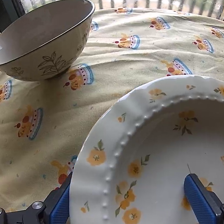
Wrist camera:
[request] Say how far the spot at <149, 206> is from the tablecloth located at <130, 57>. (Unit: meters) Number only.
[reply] 0.165
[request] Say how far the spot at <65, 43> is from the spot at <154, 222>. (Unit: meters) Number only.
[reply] 0.160
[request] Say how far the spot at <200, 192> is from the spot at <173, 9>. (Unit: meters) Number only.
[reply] 2.117
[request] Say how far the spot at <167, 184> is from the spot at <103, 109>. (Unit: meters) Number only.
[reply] 0.090
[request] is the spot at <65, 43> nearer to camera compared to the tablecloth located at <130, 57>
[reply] yep
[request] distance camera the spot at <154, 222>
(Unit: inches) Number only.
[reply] 3.6
